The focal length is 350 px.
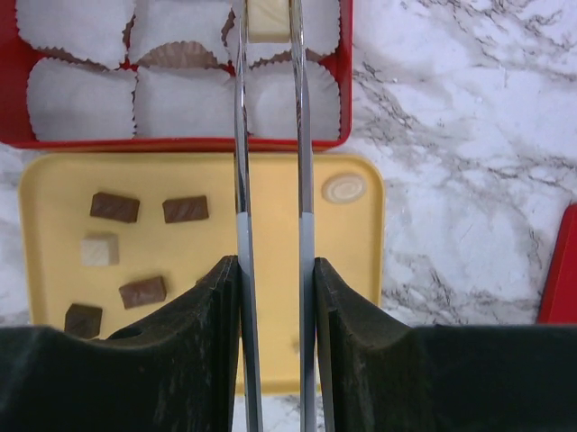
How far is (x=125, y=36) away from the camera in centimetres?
26.8

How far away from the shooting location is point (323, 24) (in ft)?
0.924

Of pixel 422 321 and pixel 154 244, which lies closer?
pixel 154 244

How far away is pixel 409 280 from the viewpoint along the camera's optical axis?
0.335 m

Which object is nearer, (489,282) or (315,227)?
(315,227)

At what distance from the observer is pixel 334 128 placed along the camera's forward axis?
0.296 metres

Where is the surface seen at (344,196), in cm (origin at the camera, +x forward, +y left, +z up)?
(30.5, -4.6, 1.9)

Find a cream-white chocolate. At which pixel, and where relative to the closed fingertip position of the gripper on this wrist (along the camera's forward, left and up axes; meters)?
[268, 18], offset (0.008, 0.005, 0.109)

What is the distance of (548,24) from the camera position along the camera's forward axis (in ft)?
1.023

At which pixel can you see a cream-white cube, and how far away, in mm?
(99, 249), 295 mm

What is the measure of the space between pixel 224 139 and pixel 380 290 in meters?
0.190

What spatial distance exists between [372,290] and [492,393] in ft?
1.011

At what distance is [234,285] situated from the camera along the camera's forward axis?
0.423ft

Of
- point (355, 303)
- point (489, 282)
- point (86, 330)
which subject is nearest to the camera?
point (355, 303)

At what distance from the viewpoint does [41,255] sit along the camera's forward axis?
0.305m

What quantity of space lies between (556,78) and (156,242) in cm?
39.1

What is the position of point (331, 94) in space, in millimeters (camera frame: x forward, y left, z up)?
(293, -33, 103)

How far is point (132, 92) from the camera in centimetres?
27.8
